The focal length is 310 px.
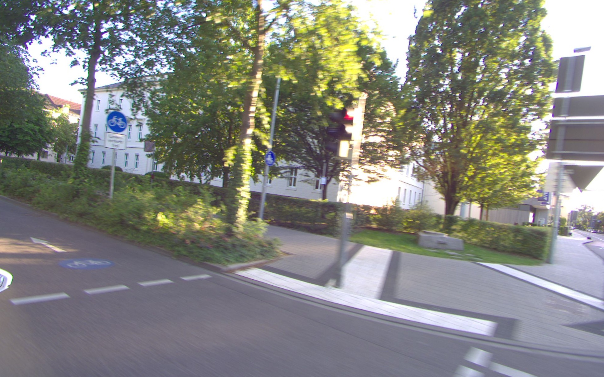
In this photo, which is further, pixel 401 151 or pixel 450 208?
pixel 450 208

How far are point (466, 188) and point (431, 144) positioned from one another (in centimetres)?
340

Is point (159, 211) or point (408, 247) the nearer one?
point (159, 211)

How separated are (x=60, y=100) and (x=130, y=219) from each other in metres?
93.2

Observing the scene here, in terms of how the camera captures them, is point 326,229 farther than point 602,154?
Yes

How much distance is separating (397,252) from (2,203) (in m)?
13.6

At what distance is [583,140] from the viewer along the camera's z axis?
25.0 ft

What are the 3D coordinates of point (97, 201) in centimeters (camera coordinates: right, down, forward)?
(-671, 16, 1011)

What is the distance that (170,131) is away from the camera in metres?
17.0

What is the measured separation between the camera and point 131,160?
4376cm

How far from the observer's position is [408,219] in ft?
53.1

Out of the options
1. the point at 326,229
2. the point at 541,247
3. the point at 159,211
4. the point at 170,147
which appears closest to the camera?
the point at 159,211

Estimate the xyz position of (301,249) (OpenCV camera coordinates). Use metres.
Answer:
(-0.05, 1.38, 8.49)

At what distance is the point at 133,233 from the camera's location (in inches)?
287

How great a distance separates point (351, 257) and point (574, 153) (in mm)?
5994

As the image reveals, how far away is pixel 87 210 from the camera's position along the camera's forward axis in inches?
351

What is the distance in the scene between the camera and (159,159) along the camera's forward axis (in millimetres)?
18840

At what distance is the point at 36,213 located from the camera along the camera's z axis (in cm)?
969

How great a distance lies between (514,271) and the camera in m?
9.56

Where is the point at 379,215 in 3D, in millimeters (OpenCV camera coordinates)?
(3722, 851, 15186)

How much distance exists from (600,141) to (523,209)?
4297 centimetres

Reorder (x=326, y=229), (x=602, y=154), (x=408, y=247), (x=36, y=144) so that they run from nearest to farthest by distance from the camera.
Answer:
(x=602, y=154) → (x=408, y=247) → (x=326, y=229) → (x=36, y=144)

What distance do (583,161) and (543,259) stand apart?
23.4 ft
